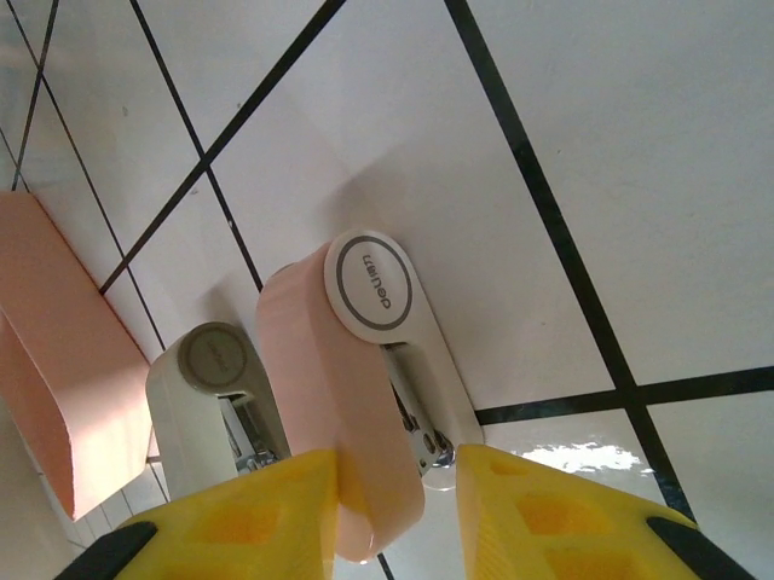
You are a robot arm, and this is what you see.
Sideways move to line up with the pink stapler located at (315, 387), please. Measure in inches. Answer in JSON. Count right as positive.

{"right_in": -0.6}

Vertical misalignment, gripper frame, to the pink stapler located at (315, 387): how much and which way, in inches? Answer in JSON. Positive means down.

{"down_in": -0.5}

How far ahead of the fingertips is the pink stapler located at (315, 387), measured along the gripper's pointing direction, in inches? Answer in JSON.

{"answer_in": 0.4}

